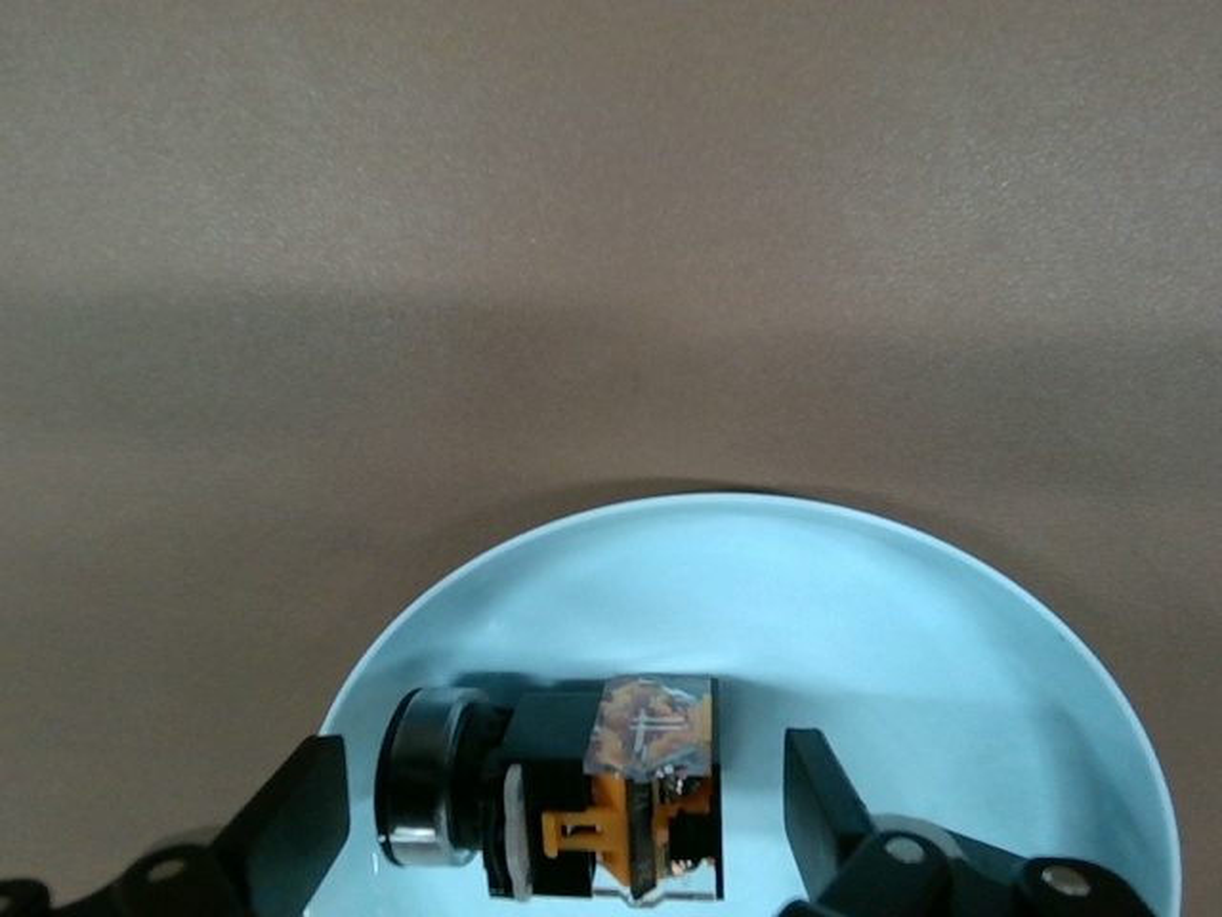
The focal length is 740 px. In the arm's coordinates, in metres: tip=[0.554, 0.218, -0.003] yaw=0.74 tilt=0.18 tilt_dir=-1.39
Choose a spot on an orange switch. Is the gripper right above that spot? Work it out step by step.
Orange switch: at (600, 788)
Spot straight below the gripper: (570, 746)
Gap right in the picture ≈ 0.010 m
Gap up in the picture ≈ 0.010 m, ignoring height (the point only appears below the landing spot because of the viewpoint)
Picture right, in the arm's axes = (cos(yaw), sin(yaw)) = (cos(0.74), sin(0.74)) = (0.738, 0.674)
Picture up, in the arm's axes = (-sin(yaw), cos(yaw)) = (-0.674, 0.738)
Move = gap right × picture right + gap up × picture up = 0.010 × (0.738, 0.674) + 0.010 × (-0.674, 0.738) = (0.001, 0.014) m
New position = tip + move = (0.554, 0.218) + (0.001, 0.014) = (0.555, 0.232) m
Length of the move = √(0.001² + 0.014²) = 0.014 m
Lined up (within 0.02 m)? 0.014 < 0.02, so yes
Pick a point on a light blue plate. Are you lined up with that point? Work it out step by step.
Light blue plate: at (917, 633)
Spot straight below the gripper: (570, 746)
Gap right in the picture ≈ 0.075 m
Gap up in the picture ≈ 0.025 m
Picture right, in the arm's axes = (cos(yaw), sin(yaw)) = (cos(0.74), sin(0.74)) = (0.738, 0.674)
Picture up, in the arm's axes = (-sin(yaw), cos(yaw)) = (-0.674, 0.738)
Move = gap right × picture right + gap up × picture up = 0.075 × (0.738, 0.674) + 0.025 × (-0.674, 0.738) = (0.038, 0.069) m
New position = tip + move = (0.554, 0.218) + (0.038, 0.069) = (0.592, 0.287) m
Length of the move = √(0.038² + 0.069²) = 0.079 m
Lined up (within 0.02 m)? 0.079 ≥ 0.02, so no
